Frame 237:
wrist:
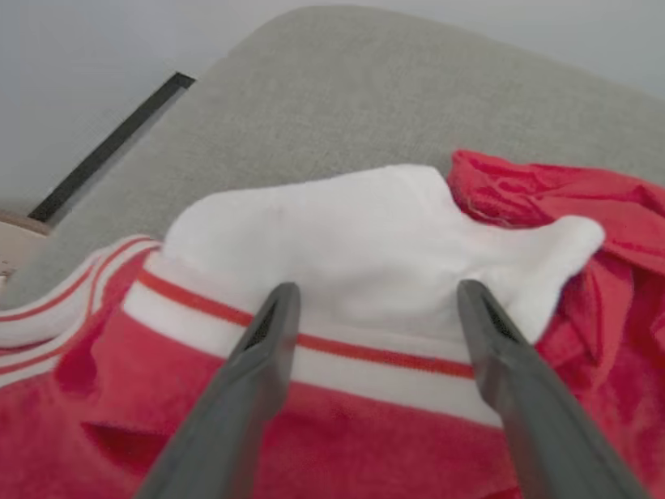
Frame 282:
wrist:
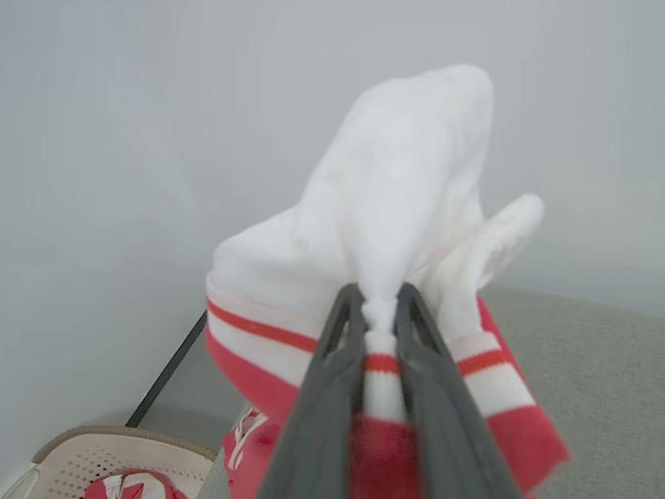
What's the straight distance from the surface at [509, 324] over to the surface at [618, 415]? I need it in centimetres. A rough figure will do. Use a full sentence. The Euclidean distance from the surface at [509, 324] to the surface at [618, 415] measures 11 cm.
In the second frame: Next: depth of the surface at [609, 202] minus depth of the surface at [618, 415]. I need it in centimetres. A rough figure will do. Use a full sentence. The camera's distance to the surface at [609, 202] is greater than its distance to the surface at [618, 415] by 9 cm.
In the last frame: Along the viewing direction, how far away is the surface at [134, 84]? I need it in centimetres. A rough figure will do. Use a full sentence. The picture puts the surface at [134, 84] at a depth of 55 cm.
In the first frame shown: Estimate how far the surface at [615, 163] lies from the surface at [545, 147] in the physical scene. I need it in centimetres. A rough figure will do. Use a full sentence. As the crow flies, the surface at [545, 147] to the surface at [615, 163] is 4 cm.
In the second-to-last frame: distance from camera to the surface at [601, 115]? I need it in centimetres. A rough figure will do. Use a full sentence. Judging by eye, the surface at [601, 115] is 23 cm from the camera.
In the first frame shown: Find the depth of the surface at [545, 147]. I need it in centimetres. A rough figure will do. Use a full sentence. Along the camera's viewing axis, the surface at [545, 147] is 22 cm out.
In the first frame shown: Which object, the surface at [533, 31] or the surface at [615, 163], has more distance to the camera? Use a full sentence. Seen from the camera, of the surface at [533, 31] and the surface at [615, 163] the further one is the surface at [533, 31].
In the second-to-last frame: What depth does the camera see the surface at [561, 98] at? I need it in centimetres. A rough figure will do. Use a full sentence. Measured from the camera, the surface at [561, 98] is 24 cm away.
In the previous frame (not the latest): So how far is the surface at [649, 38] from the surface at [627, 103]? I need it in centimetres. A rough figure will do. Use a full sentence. A string stretched from the surface at [649, 38] to the surface at [627, 103] would measure 10 cm.
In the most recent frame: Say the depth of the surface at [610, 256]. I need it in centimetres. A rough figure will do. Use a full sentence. The z-distance from the camera to the surface at [610, 256] is 43 cm.
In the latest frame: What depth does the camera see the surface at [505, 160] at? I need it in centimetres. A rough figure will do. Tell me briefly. The surface at [505, 160] sits 41 cm from the camera.
